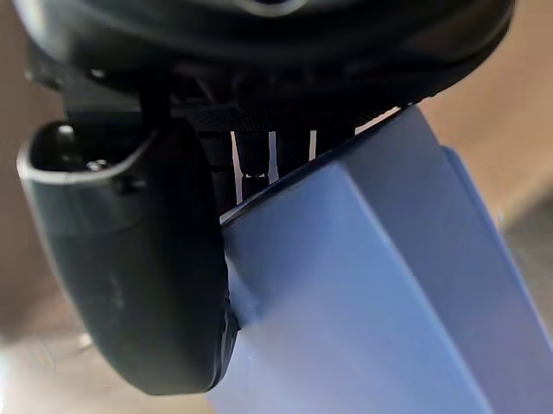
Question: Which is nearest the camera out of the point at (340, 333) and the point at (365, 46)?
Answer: The point at (365, 46)

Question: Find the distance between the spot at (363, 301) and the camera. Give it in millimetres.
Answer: 69 mm

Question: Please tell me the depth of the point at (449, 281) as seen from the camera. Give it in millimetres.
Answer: 73 mm

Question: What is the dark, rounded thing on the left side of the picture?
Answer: It looks like a finger of the robot's gripper.

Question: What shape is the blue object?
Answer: Boxy, with flat faces and straight edges

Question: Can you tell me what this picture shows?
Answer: A black gripper is up close against a smooth, light blue box-like object, with a blurry brownish background behind them.

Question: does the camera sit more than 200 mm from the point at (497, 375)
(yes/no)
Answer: No

